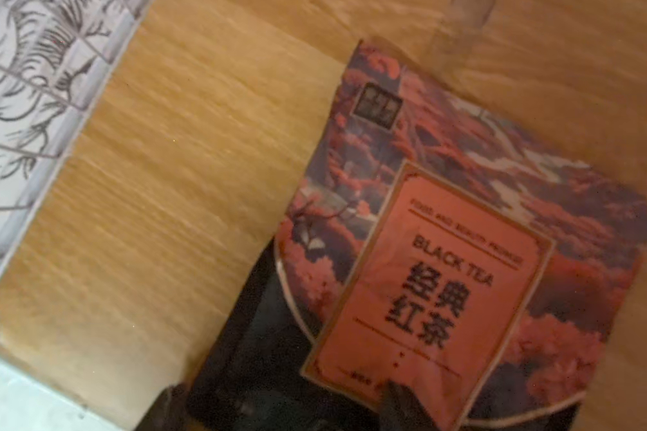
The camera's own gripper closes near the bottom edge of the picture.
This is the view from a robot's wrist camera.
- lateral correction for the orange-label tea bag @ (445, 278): 3 cm right
